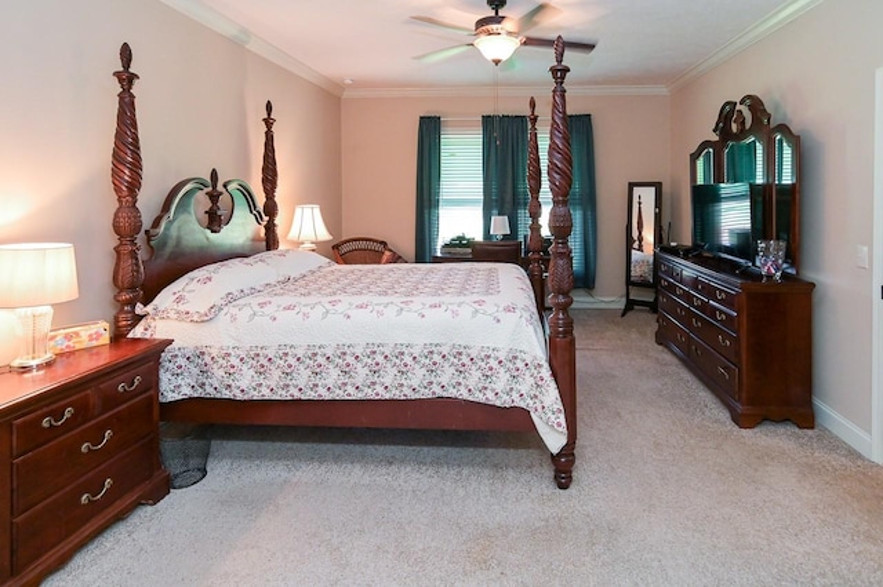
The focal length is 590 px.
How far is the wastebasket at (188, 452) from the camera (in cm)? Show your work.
Edges: (182, 423), (182, 489)
True size ≈ 35.8 cm
Size in pixels = 489 - 423 = 66 px
Depth = focal length × true size / size in pixels = 590 × 35.8 / 66 = 320.0 cm
